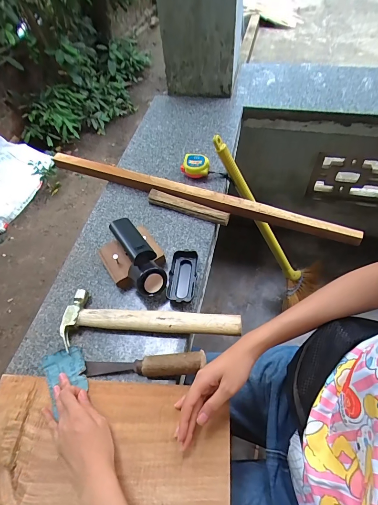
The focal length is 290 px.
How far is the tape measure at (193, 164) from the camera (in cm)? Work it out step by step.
Opposite edges: (180, 166), (209, 166)
True size ≈ 7.4 cm
Size in pixels = 209 − 180 = 29 px
Distance = focal length × true size / size in pixels = 290 × 7.4 / 29 = 74.0 cm
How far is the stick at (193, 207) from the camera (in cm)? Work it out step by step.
Opposite edges: (148, 195), (229, 220)
True size ≈ 19.5 cm
Size in pixels = √((229 − 148)² + (220 − 195)²) = 85 px
Distance = focal length × true size / size in pixels = 290 × 19.5 / 85 = 66.5 cm
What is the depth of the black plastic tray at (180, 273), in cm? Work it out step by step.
Opposite edges: (186, 251), (178, 303)
True size ≈ 10.3 cm
Size in pixels = √((186 − 178)² + (303 − 251)²) = 53 px
Distance = focal length × true size / size in pixels = 290 × 10.3 / 53 = 56.4 cm
